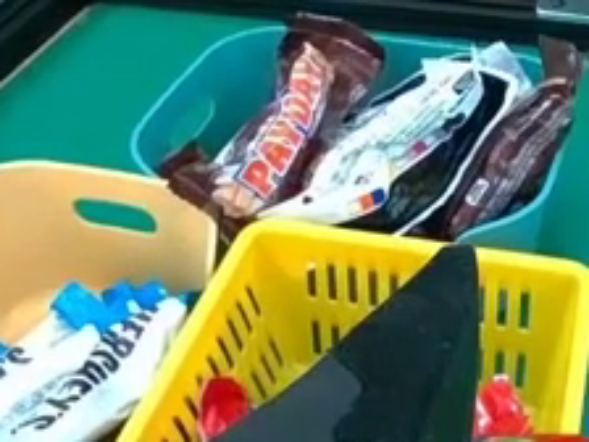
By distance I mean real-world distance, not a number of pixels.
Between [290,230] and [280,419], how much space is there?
21.1 cm

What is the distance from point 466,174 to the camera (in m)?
0.29

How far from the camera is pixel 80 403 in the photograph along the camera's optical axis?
0.25 metres

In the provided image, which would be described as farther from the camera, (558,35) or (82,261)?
(558,35)

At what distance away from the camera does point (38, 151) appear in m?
0.43

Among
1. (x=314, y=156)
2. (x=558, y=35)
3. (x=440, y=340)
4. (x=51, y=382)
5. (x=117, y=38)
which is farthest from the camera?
(x=117, y=38)

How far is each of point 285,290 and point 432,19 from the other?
22.7cm

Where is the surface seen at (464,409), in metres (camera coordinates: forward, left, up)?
(0.087, -0.017, -0.019)

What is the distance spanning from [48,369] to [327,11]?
0.28 metres

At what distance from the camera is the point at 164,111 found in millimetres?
334

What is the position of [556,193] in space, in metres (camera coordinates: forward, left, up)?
(0.353, -0.112, 0.011)

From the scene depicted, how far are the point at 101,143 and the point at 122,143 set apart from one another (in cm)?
1.0

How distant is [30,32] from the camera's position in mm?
500

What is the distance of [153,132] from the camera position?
12.84 inches

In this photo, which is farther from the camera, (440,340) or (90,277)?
(90,277)

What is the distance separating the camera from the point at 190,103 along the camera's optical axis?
34.8 cm

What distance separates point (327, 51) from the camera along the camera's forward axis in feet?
1.04

